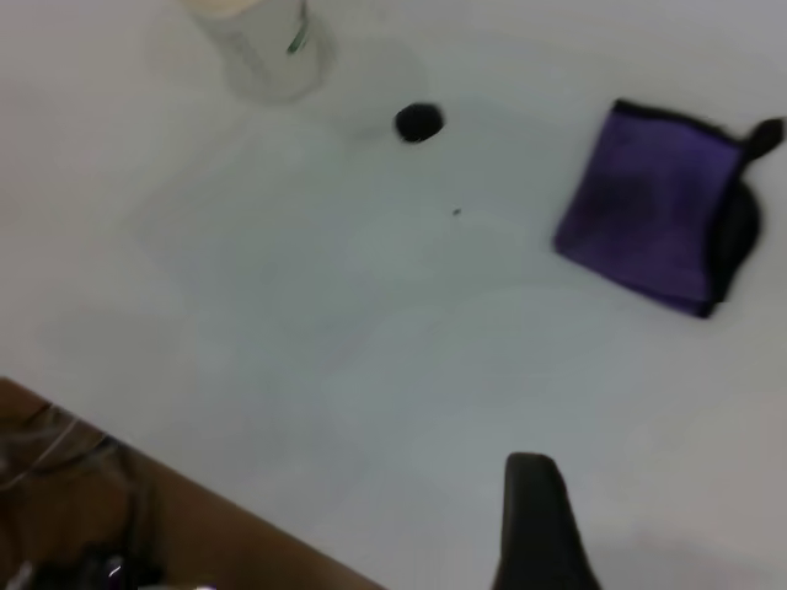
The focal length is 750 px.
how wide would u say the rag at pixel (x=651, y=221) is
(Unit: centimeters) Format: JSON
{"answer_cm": 11.5}
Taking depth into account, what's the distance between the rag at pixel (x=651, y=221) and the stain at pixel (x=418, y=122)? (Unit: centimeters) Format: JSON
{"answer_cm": 17.8}
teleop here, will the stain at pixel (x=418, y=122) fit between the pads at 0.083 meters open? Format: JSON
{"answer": true}
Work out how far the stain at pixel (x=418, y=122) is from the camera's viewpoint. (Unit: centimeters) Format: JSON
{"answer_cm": 54.7}
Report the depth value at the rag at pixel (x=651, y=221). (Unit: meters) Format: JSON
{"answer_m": 0.483}
